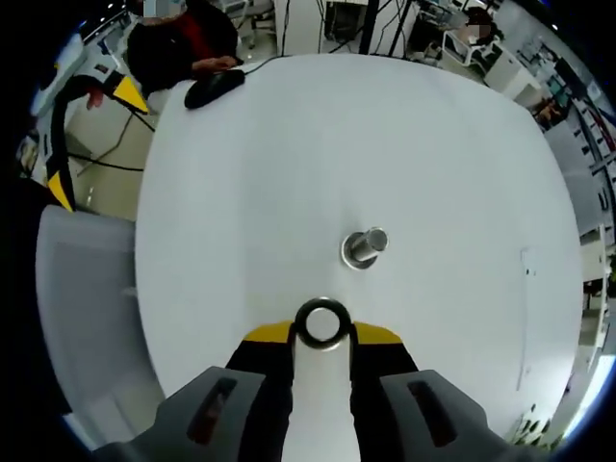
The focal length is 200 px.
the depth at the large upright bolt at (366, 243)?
Approximately 144 millimeters.
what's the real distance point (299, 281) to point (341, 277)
Approximately 41 millimeters.
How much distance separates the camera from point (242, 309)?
Approximately 188 millimeters.
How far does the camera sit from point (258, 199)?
Approximately 213 millimeters.
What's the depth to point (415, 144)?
Approximately 237 millimeters.
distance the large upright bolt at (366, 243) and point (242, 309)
Approximately 137 millimeters.
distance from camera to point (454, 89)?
Approximately 287 millimeters.
